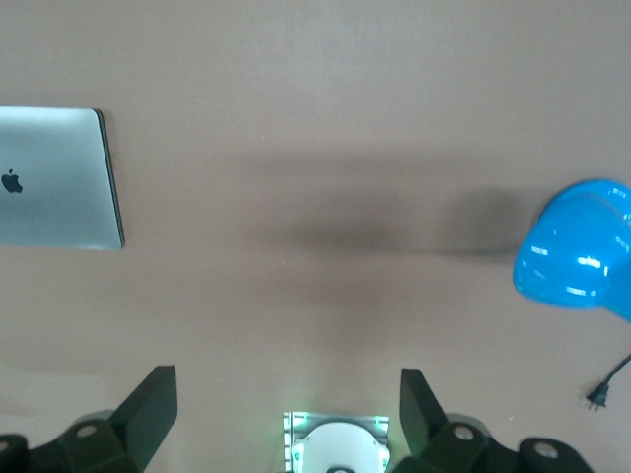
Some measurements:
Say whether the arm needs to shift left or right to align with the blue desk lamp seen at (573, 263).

Right.

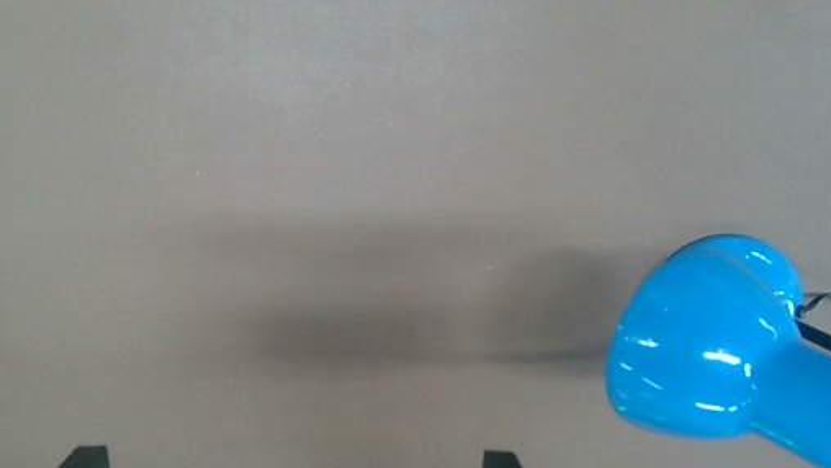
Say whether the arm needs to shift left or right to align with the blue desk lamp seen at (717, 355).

Right.

